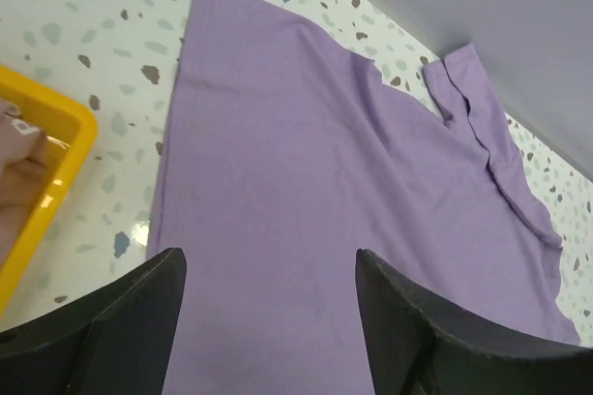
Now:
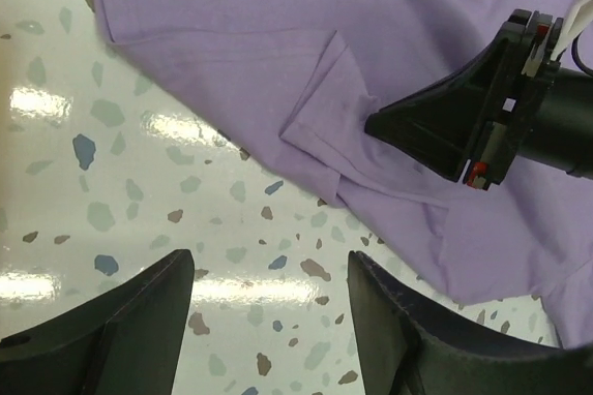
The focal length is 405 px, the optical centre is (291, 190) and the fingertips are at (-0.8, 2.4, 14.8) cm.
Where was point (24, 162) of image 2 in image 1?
[77, 243]
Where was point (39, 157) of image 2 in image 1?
[88, 242]
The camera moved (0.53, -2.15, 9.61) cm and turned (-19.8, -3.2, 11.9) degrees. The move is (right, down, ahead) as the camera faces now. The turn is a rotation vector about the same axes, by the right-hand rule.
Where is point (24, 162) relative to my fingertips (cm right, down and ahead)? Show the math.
In image 1: (77, 243)
Lens distortion: small
Without the rotation = (77, 243) rotated by (19.8, 3.2, -11.9) degrees = (106, 143)
Shift in x = 106 − 24 = 82 px
Pixels from centre = 106 − 291 = -185 px
Depth = (focal length × move right − pixels from centre × move ahead) / shift = (405 × 0.53 − (-185) × 9.61) / 82 = (214.65 − (-1777.85)) / 82 = 1992.5 / 82 = 24.3 cm
Right of the camera ≈ -16.2 cm
Down from the camera ≈ -1.7 cm
From the fingertips = (right, down, depth) − fingertips = (-16.2, -1.7, 24.3) − (-0.8, 2.4, 14.8) = (-15.4, -4.1, 9.5) cm
If I closed now, would that point be between the fingertips? no
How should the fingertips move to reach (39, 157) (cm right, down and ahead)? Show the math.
In image 1: (88, 242)
Lens distortion: small
Without the rotation = (88, 242) rotated by (19.8, 3.2, -11.9) degrees = (116, 140)
Shift in x = 116 − 39 = 77 px
Pixels from centre = 116 − 291 = -175 px
Depth = (focal length × move right − pixels from centre × move ahead) / shift = (405 × 0.53 − (-175) × 9.61) / 77 = (214.65 − (-1681.75)) / 77 = 1896.4 / 77 = 24.6 cm
Right of the camera = (x − centre x) × depth / focal length = (39 − 291) × 24.6 / 405 = -15.3 cm
Down from the camera = (y − centre y) × depth / focal length = (157 − 190) × 24.6 / 405 = -2.0 cm
From the fingertips = (right, down, depth) − fingertips = (-15.3, -2.0, 24.6) − (-0.8, 2.4, 14.8) = (-14.5, -4.4, 9.8) cm
If I closed now, would that point be between the fingertips? no
